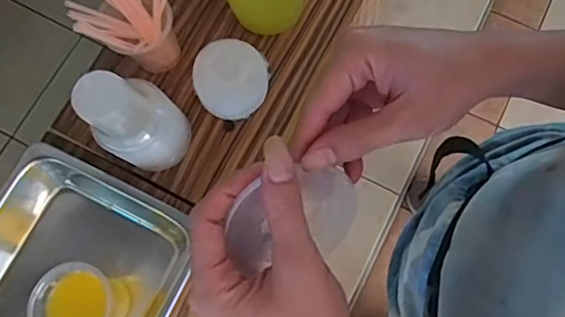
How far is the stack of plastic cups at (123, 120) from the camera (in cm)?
66.6
